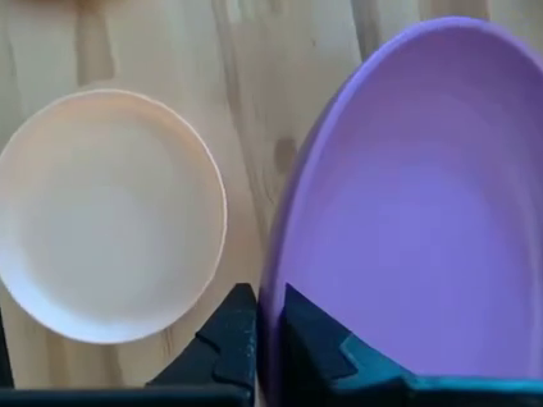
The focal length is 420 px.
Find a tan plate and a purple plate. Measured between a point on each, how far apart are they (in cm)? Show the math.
Tan plate: at (105, 210), depth ≈ 32.6 cm
Purple plate: at (438, 236), depth ≈ 15.8 cm
Gap across the image ≈ 17.6 cm
Depth gap = 32.6 − 15.8 = 16.8 cm
Total distance = √(gap across the image² + depth gap²) = √(17.6² + 16.8²) = 24.3 cm
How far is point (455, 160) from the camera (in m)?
0.161
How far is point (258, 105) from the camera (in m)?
0.310
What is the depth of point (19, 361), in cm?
34.2
